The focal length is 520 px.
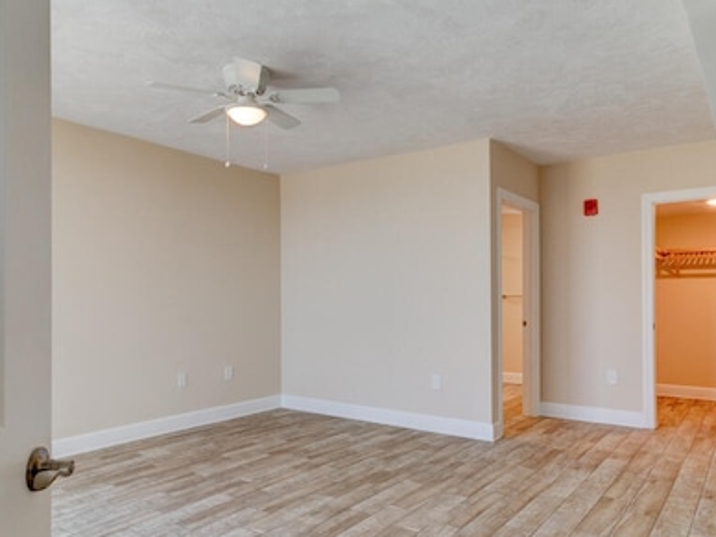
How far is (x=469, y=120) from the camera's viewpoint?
12.5 ft

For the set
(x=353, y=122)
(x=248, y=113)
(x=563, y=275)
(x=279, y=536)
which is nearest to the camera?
(x=279, y=536)

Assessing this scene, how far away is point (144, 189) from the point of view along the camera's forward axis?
444 centimetres

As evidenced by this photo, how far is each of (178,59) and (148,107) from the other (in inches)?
35.2

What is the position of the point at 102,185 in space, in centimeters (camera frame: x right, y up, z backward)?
(-197, 62, -417)

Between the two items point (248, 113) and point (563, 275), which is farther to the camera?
point (563, 275)

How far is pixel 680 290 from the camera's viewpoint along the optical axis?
5.94 metres

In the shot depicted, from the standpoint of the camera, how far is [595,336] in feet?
15.4

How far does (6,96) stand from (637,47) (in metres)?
2.85

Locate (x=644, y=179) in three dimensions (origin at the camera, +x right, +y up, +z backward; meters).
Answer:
(2.50, 0.76, -4.53)

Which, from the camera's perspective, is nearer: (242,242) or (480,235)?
(480,235)

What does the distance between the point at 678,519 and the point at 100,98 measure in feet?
13.7

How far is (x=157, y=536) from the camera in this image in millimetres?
2478

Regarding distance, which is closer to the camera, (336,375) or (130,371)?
(130,371)

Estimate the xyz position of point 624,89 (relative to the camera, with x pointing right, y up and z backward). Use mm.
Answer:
(1620, 1072, -3207)

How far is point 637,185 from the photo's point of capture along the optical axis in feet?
15.0

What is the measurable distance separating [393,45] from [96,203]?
8.81 ft

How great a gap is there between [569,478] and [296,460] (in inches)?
73.0

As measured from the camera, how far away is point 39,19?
83 centimetres

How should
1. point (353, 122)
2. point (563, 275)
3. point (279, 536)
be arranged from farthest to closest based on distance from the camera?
1. point (563, 275)
2. point (353, 122)
3. point (279, 536)

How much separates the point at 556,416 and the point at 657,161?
2448mm

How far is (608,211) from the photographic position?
470 centimetres

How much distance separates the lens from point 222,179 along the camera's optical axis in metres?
5.07
